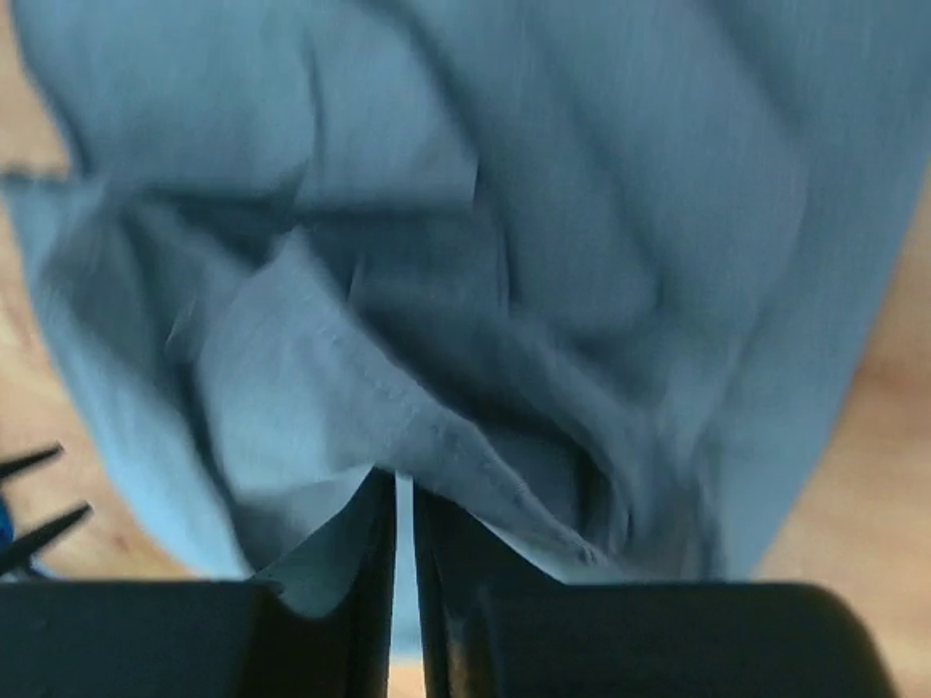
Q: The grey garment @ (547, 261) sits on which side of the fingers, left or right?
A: Right!
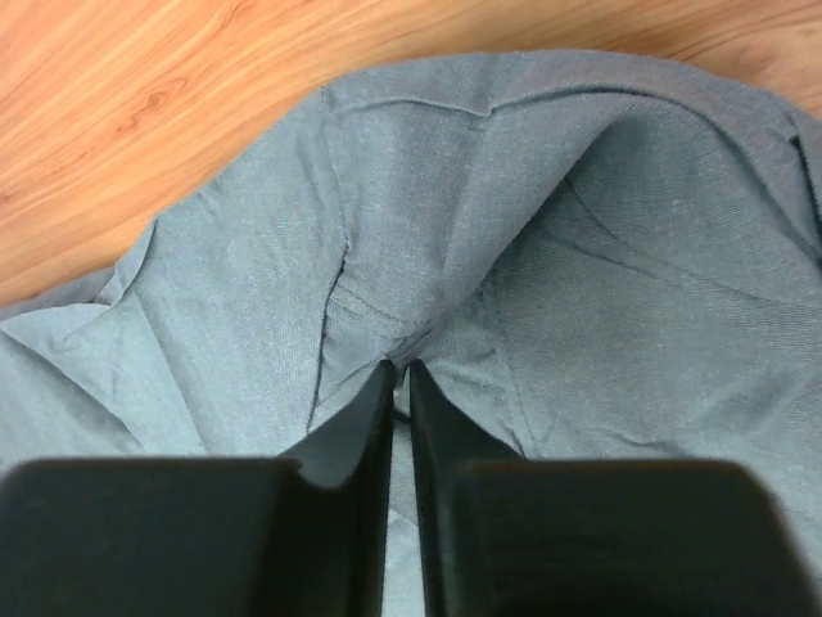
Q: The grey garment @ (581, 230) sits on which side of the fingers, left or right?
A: Right!
